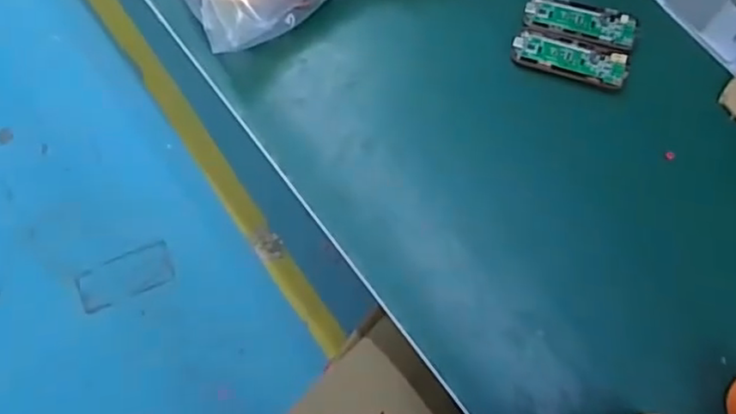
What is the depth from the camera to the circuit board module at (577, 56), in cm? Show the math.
Edges: (511, 43), (628, 74)
Actual size parallel to the image plane ≈ 8.8 cm
Apparent size = √((628 - 511)² + (74 - 43)²) = 121 px
Focal length ≈ 620 px
Distance from the camera = focal length · actual size / apparent size = 620 · 8.8 / 121 = 45.1 cm
